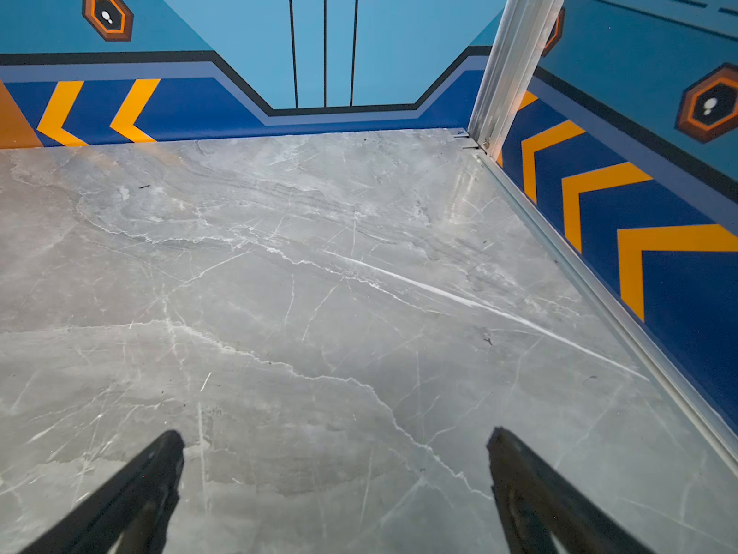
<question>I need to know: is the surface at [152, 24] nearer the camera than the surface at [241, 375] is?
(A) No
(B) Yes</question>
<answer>(A) No</answer>
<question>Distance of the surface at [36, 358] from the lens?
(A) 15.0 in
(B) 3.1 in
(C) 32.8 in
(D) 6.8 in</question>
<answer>(D) 6.8 in</answer>
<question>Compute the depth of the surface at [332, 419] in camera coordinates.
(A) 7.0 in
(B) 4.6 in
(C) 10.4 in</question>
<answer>(A) 7.0 in</answer>
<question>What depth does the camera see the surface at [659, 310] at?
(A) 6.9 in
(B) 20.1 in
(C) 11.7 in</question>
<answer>(C) 11.7 in</answer>
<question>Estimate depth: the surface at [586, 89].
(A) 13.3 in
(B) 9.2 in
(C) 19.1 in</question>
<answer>(A) 13.3 in</answer>
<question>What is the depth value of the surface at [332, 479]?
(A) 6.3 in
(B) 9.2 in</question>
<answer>(A) 6.3 in</answer>
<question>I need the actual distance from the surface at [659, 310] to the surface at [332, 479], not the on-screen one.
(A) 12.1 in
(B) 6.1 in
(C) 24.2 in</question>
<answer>(A) 12.1 in</answer>
